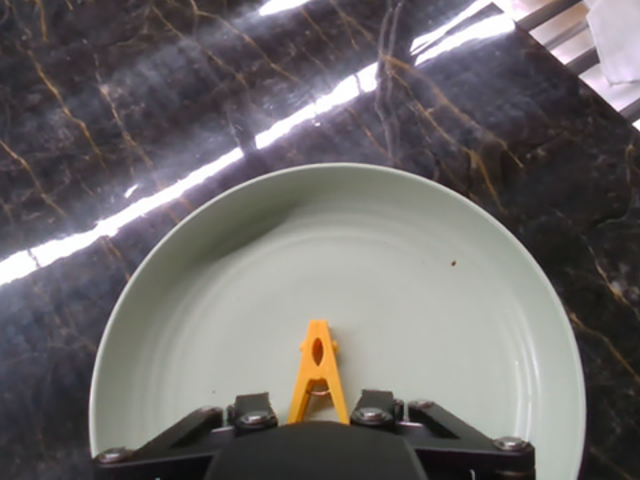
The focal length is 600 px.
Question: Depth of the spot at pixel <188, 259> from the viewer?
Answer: approx. 0.284 m

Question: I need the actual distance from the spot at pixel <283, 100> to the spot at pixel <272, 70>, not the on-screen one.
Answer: approx. 0.023 m

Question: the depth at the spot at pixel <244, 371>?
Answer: approx. 0.274 m

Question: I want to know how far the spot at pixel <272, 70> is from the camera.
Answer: approx. 0.351 m

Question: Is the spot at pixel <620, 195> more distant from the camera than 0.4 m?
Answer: no

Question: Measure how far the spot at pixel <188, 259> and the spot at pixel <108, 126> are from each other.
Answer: approx. 0.112 m

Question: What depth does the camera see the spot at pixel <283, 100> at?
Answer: approx. 0.341 m

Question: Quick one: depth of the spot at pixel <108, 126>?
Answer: approx. 0.345 m

